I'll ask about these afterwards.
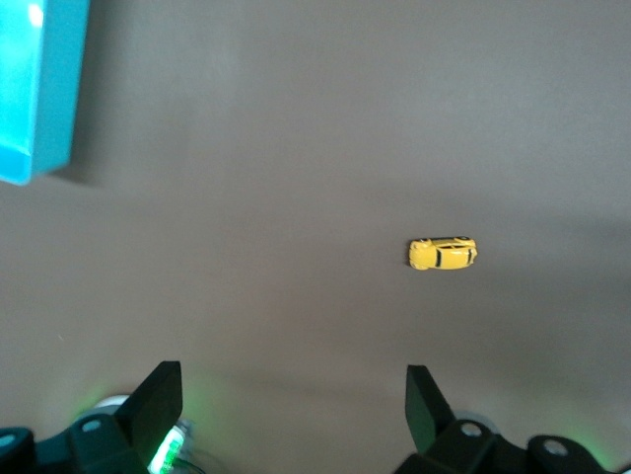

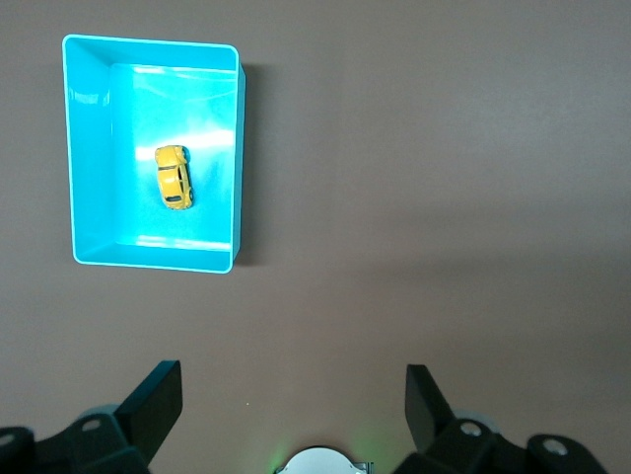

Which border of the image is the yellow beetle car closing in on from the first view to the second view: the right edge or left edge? Left edge
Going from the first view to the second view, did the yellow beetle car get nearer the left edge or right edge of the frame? Left edge
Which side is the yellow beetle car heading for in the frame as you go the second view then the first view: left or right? Right
